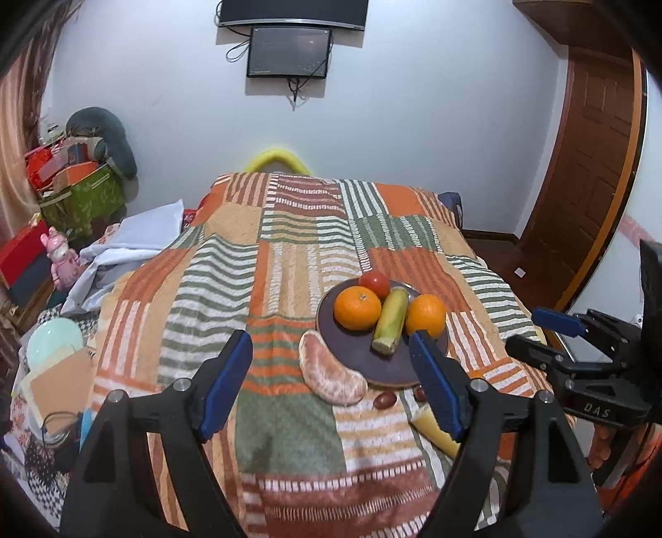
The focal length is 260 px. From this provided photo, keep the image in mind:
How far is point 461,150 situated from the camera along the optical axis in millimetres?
1398

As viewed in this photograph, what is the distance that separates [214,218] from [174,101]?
3.585ft

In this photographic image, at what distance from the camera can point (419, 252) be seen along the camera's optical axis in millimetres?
519

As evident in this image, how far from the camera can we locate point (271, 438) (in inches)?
8.34

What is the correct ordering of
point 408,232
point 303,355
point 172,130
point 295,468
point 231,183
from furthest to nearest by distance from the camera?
point 172,130
point 231,183
point 408,232
point 303,355
point 295,468

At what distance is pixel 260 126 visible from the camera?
1166mm

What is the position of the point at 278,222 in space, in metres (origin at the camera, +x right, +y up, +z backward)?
(-0.114, 0.095, -0.532)

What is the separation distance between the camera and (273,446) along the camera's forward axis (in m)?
0.20

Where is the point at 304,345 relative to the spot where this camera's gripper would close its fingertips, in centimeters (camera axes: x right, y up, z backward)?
(-3.3, -6.0, -16.6)

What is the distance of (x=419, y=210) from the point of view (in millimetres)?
637

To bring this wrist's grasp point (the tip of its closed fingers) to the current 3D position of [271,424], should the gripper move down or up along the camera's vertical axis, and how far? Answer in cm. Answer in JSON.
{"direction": "down", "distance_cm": 13.1}

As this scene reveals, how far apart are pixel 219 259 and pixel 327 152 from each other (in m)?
1.13

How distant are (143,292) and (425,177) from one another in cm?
161.1

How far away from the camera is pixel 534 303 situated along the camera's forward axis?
4.339ft

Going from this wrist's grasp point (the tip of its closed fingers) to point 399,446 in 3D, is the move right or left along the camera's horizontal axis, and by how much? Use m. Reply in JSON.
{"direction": "right", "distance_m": 0.072}

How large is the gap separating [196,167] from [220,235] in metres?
1.08

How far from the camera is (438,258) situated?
20.95 inches

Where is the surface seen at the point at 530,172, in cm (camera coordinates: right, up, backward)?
(166.0, 78.8, -154.2)

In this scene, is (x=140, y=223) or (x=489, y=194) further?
(x=489, y=194)

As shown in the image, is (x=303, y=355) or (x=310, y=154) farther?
(x=310, y=154)

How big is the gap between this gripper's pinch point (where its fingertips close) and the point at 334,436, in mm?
169

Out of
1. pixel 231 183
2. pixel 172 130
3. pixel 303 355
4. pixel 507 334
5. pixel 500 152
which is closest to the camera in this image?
pixel 303 355

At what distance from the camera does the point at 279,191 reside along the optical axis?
60.3 cm

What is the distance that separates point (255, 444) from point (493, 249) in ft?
7.07

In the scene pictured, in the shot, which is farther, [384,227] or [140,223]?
[140,223]

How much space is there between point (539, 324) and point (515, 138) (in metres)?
1.94

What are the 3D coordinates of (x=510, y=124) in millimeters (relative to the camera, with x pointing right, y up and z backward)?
(1282, 1019, -1273)
